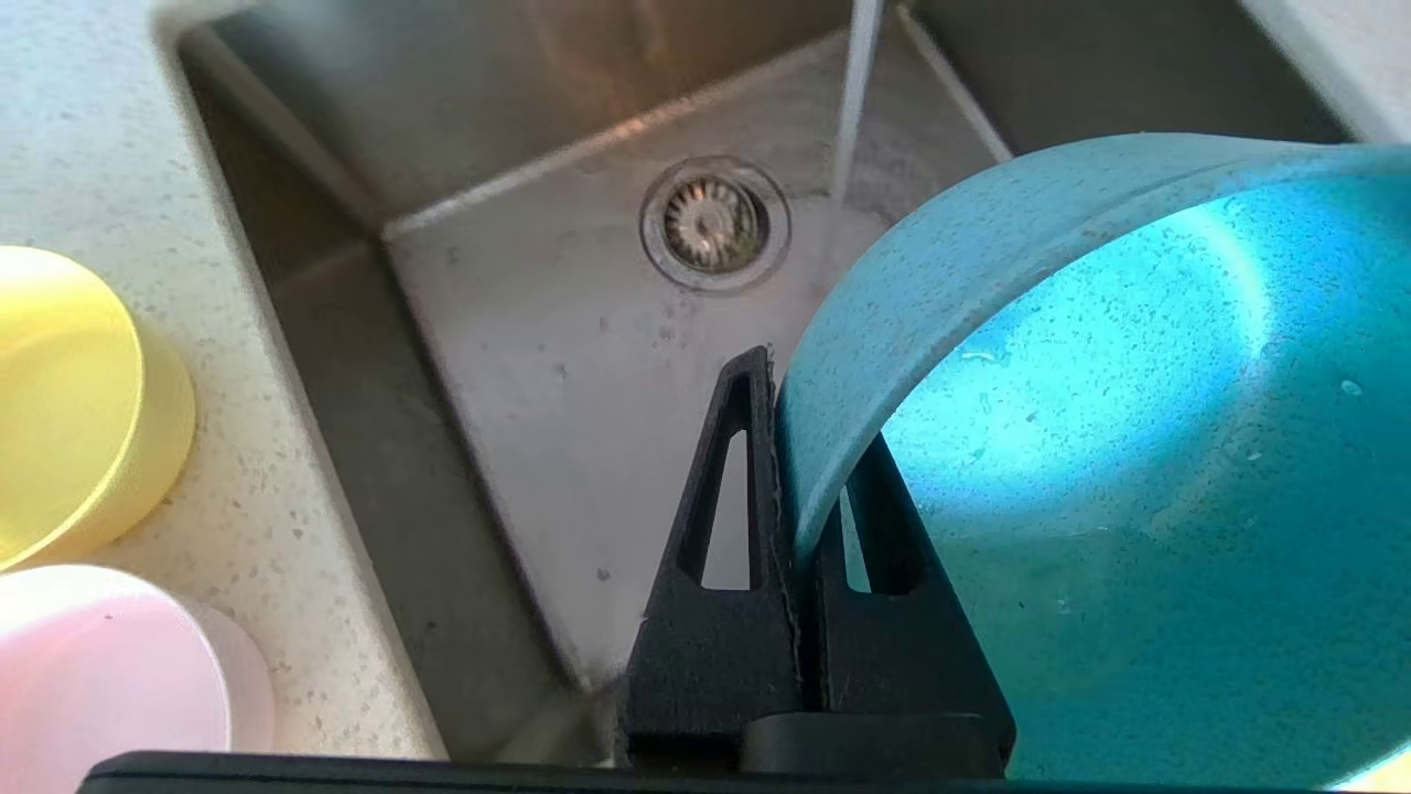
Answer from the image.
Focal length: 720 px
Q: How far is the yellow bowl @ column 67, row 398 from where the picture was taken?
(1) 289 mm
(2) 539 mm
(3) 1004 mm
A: (1) 289 mm
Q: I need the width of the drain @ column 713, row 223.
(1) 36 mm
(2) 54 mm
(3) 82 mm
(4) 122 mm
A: (4) 122 mm
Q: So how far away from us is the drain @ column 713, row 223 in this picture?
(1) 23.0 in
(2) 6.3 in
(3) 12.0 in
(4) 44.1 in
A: (1) 23.0 in
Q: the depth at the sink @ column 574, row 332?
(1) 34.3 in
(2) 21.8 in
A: (2) 21.8 in
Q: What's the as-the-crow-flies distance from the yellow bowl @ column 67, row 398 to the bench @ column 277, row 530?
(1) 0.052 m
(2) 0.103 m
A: (2) 0.103 m
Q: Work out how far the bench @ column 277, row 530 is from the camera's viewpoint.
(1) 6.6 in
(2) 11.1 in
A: (2) 11.1 in
